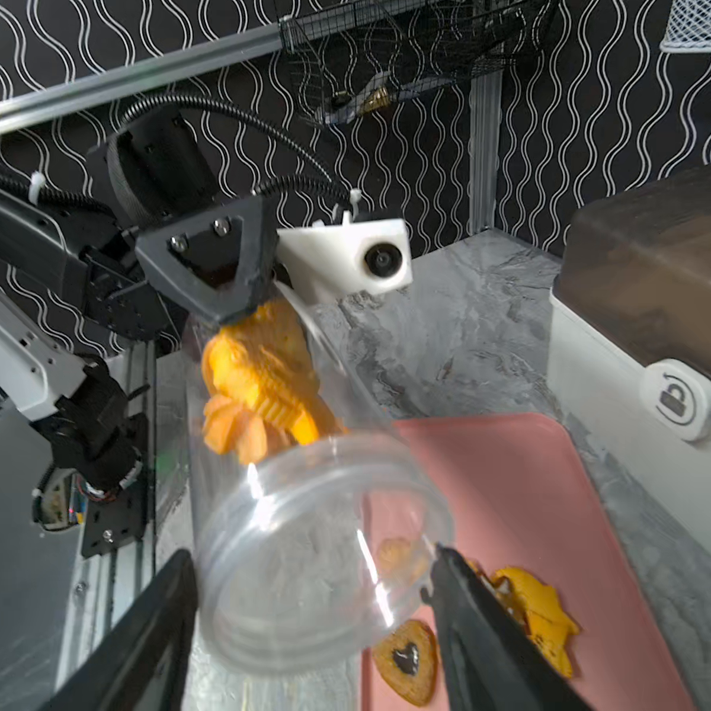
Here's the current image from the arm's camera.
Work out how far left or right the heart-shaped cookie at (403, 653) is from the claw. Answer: 6.6 centimeters right
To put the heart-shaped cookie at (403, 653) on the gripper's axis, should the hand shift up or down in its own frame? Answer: down
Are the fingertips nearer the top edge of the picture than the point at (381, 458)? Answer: no
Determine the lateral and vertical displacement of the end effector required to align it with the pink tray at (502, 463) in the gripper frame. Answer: 19.6 centimeters right and 20.5 centimeters down
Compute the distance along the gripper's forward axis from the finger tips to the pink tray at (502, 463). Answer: 26.9 centimeters
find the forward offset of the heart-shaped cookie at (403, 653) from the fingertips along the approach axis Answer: 11.8 centimeters
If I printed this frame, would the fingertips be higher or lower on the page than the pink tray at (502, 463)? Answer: lower
